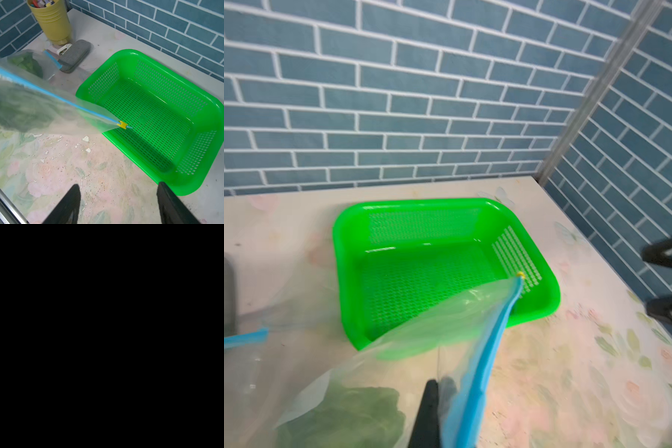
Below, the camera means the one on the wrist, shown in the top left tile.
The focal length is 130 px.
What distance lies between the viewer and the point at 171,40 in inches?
19.87

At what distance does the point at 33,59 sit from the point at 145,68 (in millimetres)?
386

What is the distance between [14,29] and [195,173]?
84.3 cm

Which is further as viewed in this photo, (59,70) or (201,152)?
(59,70)

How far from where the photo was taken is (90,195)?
0.350 meters

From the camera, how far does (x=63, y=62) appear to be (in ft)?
1.699

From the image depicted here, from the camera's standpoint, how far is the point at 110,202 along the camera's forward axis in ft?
1.120

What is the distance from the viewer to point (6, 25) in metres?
0.560

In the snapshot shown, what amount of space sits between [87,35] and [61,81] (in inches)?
10.34

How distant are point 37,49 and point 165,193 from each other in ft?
2.299

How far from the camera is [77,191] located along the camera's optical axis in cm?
8.6

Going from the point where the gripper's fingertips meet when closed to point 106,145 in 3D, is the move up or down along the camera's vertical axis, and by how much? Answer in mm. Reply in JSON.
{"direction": "down", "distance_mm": 48}

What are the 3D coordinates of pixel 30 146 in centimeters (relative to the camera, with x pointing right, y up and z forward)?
(-26.3, -10.4, 41.3)

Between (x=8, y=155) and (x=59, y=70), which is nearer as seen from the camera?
(x=8, y=155)

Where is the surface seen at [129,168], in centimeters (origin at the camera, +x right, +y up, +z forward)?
(5.5, -16.1, 37.4)

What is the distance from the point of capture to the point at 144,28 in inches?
21.51

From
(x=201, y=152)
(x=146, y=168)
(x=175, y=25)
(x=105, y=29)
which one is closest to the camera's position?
(x=146, y=168)

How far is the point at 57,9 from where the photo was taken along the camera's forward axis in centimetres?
44.7

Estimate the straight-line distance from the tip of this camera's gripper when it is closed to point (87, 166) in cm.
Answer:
31.5

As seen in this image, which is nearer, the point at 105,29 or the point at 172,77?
the point at 172,77

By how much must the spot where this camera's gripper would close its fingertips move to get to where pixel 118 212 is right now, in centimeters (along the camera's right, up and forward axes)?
(1.4, -20.1, 23.8)

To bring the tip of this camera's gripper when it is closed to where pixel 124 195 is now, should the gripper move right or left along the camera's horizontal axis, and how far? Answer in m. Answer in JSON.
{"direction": "right", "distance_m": 0.031}

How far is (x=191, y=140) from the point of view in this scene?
38.1cm

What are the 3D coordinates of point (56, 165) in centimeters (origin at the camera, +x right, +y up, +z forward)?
(-17.0, -15.4, 38.6)

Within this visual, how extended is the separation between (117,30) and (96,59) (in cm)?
19.8

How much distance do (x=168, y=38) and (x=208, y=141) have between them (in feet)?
1.298

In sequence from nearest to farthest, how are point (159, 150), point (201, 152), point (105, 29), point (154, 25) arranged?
1. point (201, 152)
2. point (159, 150)
3. point (154, 25)
4. point (105, 29)
